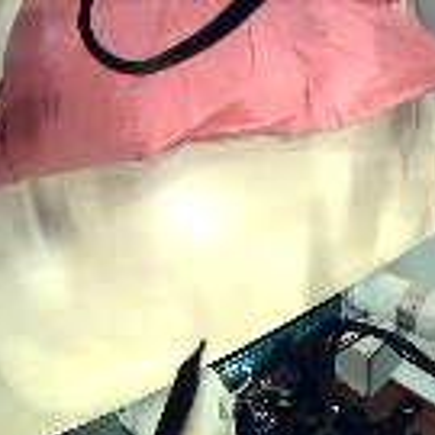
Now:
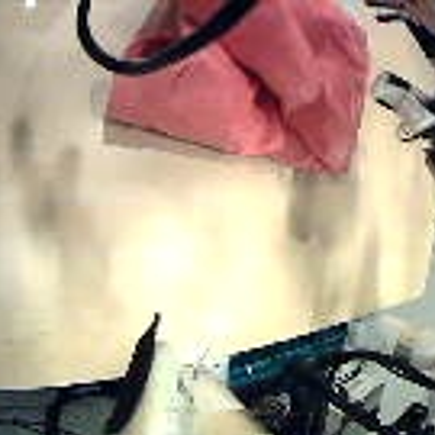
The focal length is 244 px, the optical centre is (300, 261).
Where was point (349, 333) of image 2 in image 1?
[347, 298]
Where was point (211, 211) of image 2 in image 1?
[90, 257]
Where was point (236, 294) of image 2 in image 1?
[166, 326]
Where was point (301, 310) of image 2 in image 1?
[262, 310]
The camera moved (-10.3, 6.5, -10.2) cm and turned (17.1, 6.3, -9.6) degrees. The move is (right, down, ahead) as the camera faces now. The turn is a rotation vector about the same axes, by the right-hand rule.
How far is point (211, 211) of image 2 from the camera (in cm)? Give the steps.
Match in image 1: (90, 257)
Lens distortion: too large to triangulate
Estimated depth ≈ 24.6 cm
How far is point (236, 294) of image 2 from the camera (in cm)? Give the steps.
Match in image 1: (166, 326)
Lens distortion: too large to triangulate
Estimated depth ≈ 29.2 cm
